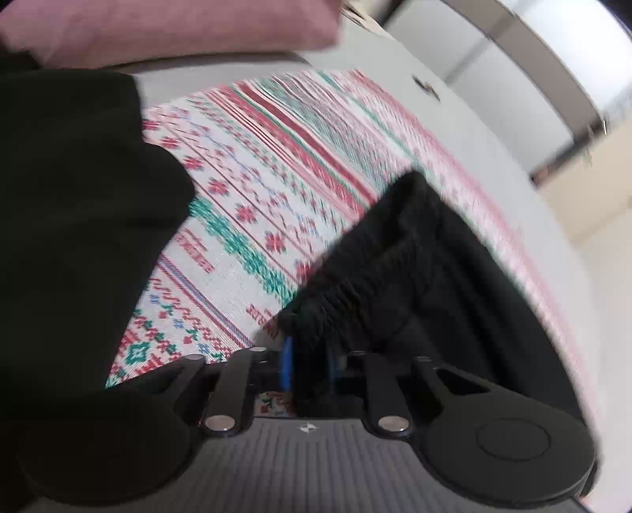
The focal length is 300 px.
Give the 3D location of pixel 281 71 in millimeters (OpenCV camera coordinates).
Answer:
(-33, -254, 313)

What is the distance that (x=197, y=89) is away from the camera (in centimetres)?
23.0

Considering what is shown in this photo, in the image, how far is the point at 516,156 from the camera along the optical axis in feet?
4.897

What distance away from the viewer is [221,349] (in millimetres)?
153

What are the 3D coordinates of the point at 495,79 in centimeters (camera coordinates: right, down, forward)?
(120.7, -121.9, 129.4)

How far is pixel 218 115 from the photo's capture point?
0.226m

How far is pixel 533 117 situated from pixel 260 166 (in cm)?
203.1

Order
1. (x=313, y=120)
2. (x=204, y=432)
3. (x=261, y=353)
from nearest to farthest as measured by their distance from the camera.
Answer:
(x=204, y=432), (x=261, y=353), (x=313, y=120)

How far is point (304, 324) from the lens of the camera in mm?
153

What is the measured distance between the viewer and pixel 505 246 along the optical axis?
425mm

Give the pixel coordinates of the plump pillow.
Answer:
[170, 28]

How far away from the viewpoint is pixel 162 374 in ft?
0.266

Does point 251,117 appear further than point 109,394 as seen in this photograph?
Yes

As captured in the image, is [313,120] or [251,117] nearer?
[251,117]

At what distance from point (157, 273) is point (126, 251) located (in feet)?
0.097

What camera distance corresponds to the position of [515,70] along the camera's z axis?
3.844ft

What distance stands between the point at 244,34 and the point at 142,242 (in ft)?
0.860

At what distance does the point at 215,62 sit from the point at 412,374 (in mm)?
352
